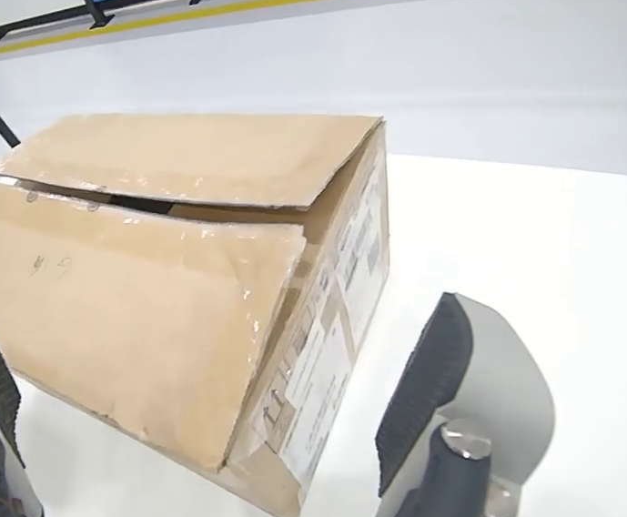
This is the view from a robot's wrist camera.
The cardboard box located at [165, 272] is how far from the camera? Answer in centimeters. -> 24.4 cm
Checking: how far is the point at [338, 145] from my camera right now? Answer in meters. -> 0.281 m
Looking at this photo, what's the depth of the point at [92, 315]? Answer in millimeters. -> 243 mm
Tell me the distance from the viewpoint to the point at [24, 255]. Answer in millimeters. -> 281 mm
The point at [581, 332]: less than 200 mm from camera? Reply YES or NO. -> NO
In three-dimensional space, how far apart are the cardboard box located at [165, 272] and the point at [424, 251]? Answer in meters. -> 0.266 m
